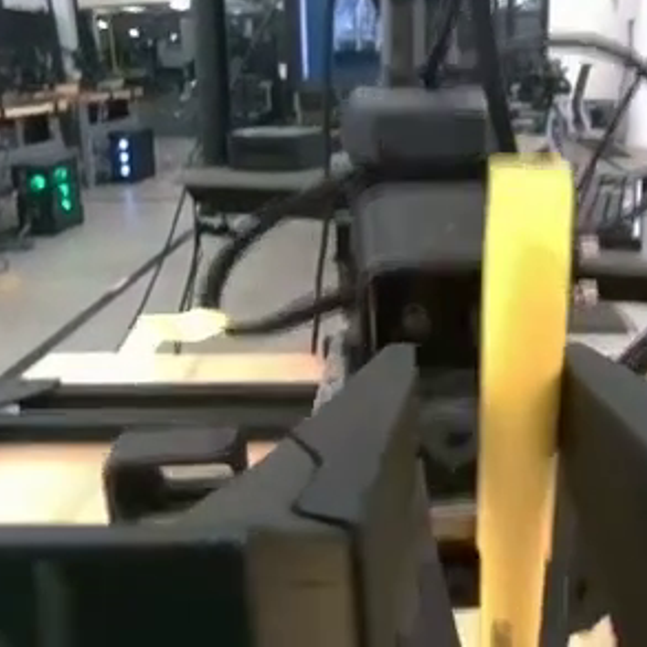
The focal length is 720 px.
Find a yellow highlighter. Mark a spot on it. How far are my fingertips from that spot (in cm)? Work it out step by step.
Where the fingertips would meet: pixel (491, 380), depth: about 11.0 cm
Yellow highlighter: pixel (531, 182), depth: about 9.7 cm
Forward = object depth - fingertip depth = 9.7 - 11.0 = -1.3 cm
Right of the fingertips: about 0.4 cm
Down from the fingertips: about -2.9 cm
Straight-line distance = sqrt(forward^2 + right^2 + down^2) = sqrt((-1.3)^2 + 0.4^2 + (-2.9)^2) = 3.2 cm
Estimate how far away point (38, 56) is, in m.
4.728
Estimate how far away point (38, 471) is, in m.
0.542
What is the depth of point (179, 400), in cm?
62.6
